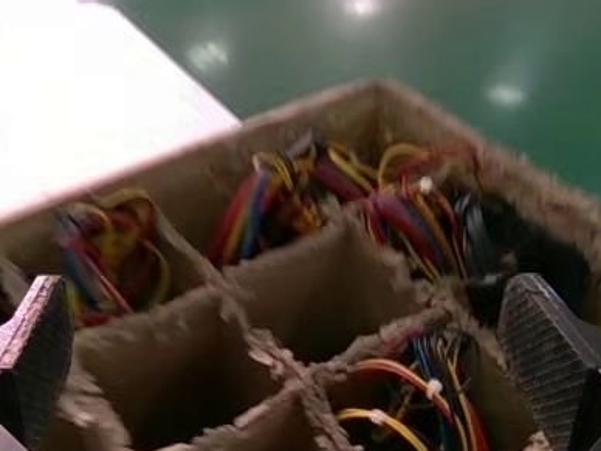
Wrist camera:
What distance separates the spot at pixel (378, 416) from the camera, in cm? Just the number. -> 30.4
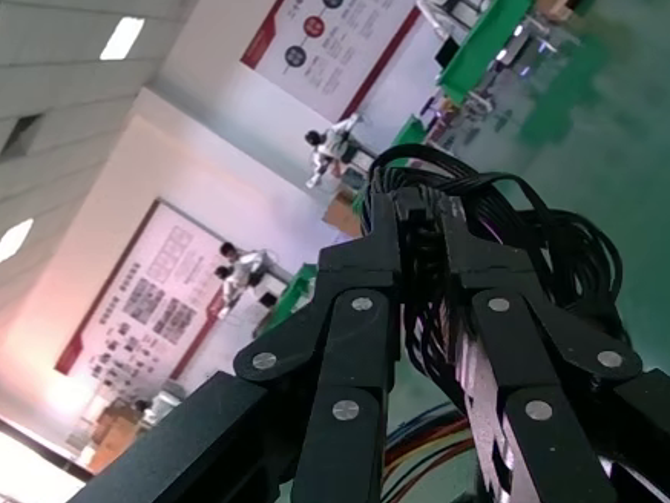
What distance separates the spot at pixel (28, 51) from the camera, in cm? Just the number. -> 410.5
